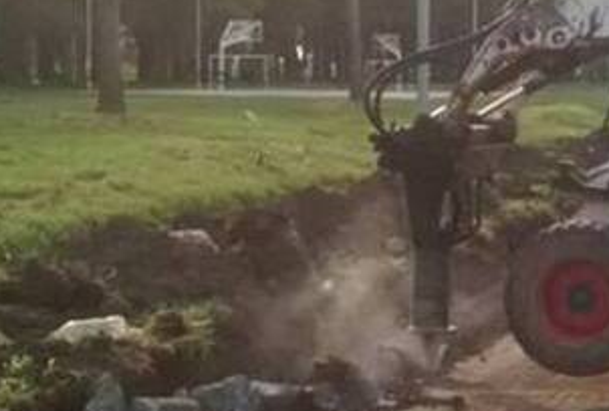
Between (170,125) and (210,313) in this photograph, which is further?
(170,125)

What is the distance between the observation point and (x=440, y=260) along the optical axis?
12.3 m

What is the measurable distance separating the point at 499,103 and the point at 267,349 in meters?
2.14

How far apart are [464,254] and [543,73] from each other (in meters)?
5.73

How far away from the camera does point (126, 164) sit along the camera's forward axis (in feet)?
65.8

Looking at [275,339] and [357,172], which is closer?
[275,339]

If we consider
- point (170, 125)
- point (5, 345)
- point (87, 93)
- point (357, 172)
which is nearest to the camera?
point (5, 345)

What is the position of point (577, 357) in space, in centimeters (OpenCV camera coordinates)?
(163, 91, 1188)

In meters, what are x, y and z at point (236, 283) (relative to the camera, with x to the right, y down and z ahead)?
(-0.48, 0.55, 14.36)

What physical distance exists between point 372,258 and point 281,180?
3.77 metres

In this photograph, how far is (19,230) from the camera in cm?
1419

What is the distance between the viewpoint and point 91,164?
19.7 metres

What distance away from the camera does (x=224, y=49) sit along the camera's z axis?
77087 millimetres

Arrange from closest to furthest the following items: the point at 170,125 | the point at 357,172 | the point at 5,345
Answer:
the point at 5,345, the point at 357,172, the point at 170,125

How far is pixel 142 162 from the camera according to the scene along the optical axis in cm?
2037

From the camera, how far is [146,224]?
15901 millimetres

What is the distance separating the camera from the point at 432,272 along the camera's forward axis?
40.2 ft

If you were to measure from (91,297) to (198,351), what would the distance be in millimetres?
1112

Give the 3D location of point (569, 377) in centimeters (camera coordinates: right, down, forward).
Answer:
(164, 107, 1232)

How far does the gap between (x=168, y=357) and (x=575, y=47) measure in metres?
3.07

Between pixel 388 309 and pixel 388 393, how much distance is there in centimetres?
272

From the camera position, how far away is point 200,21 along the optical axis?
262 ft

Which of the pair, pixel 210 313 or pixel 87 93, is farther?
pixel 87 93
